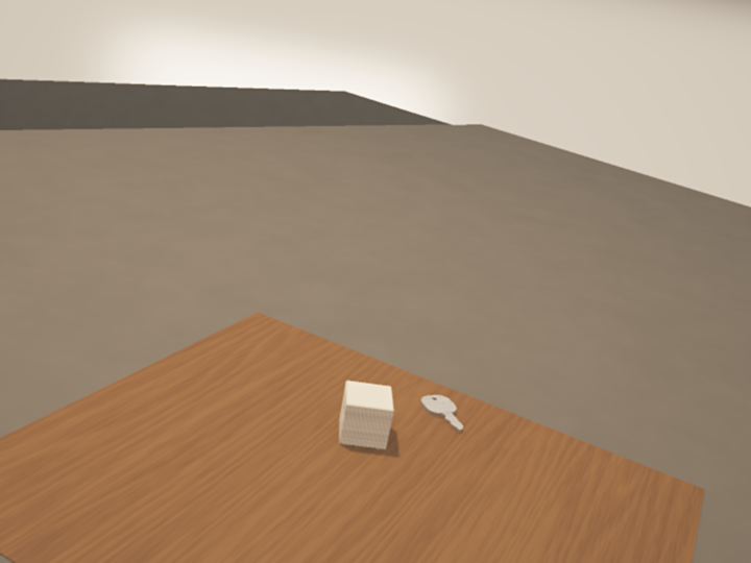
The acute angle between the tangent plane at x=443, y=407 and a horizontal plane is 1°.
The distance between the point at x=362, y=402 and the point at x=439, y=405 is 89 mm.
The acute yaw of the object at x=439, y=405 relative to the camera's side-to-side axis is 66°.
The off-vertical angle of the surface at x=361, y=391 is 90°.
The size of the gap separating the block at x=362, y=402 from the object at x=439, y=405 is 40 mm.
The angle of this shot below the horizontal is 21°.
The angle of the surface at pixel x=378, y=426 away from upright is 0°.
